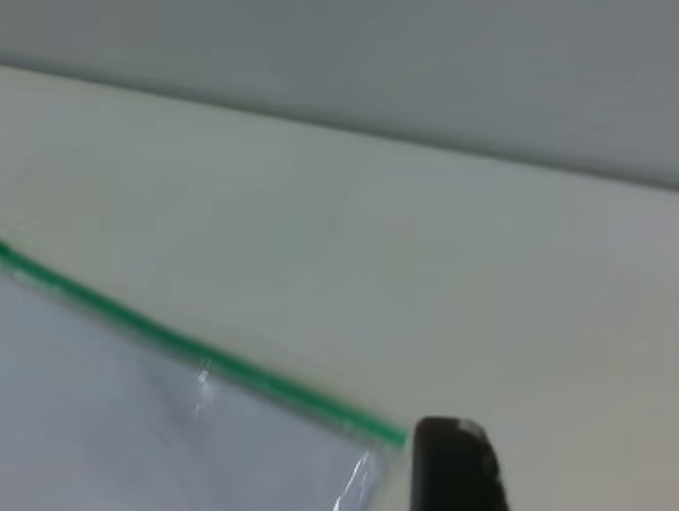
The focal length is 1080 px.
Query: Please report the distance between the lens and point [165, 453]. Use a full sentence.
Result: From the lens, point [165, 453] is about 66.4 centimetres away.
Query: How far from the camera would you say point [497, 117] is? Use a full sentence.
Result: The scene depth at point [497, 117] is 75.6 centimetres.
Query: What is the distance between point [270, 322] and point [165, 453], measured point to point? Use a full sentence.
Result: The estimated distance from point [165, 453] to point [270, 322] is 10.9 centimetres.
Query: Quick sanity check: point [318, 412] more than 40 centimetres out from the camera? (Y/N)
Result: Y
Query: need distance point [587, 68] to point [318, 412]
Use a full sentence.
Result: The distance from point [587, 68] to point [318, 412] is 27.5 centimetres.
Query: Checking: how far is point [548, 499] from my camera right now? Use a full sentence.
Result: The camera sees point [548, 499] at a depth of 65.2 centimetres.
